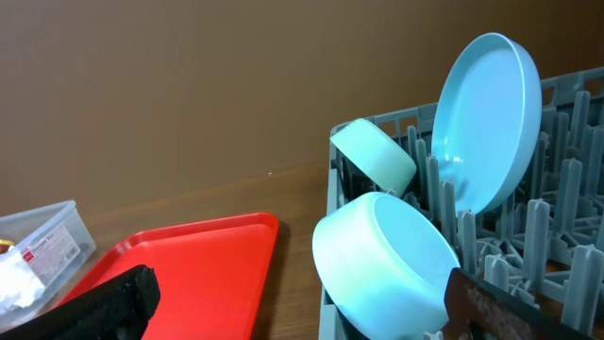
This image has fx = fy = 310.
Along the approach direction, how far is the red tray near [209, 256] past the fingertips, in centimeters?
27.1 centimeters.

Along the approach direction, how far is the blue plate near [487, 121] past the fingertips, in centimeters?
24.6 centimeters.

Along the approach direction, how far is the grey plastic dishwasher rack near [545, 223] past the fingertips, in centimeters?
12.1 centimeters.

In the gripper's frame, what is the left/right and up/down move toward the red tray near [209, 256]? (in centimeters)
13.0 centimeters to the left, 22.2 centimeters down.

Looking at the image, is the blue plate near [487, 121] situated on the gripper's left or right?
Right.

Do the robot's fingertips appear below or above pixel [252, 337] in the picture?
Above.

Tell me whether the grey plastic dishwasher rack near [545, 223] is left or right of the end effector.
Right.

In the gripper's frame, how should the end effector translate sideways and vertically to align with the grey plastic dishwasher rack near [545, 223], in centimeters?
18.6 centimeters to the right, 6.1 centimeters down.

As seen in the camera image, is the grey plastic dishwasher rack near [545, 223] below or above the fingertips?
Above.

